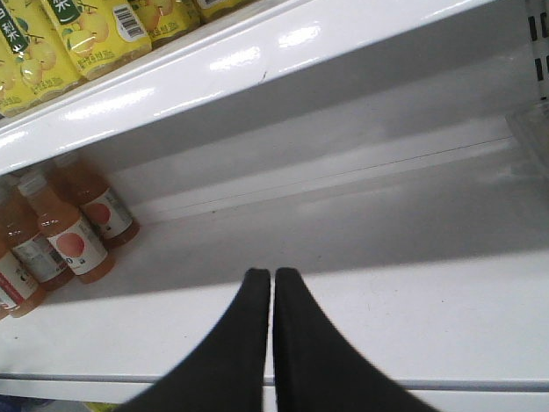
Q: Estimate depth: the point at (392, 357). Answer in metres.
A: 0.381
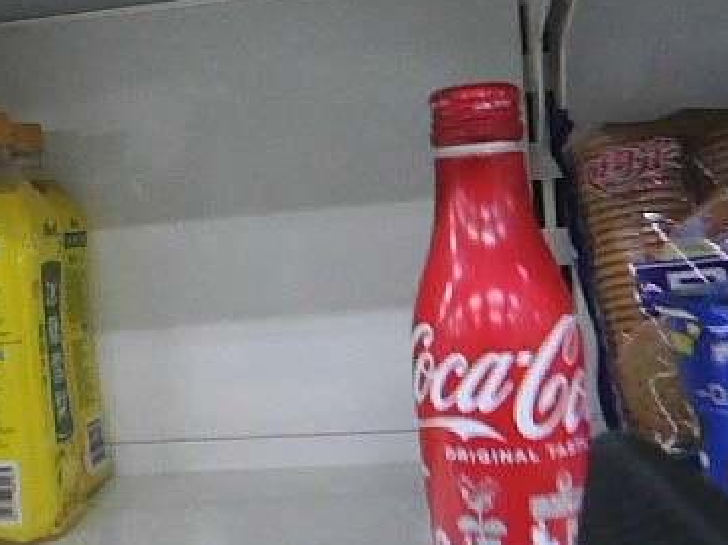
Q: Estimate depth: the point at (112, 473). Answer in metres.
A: 0.587
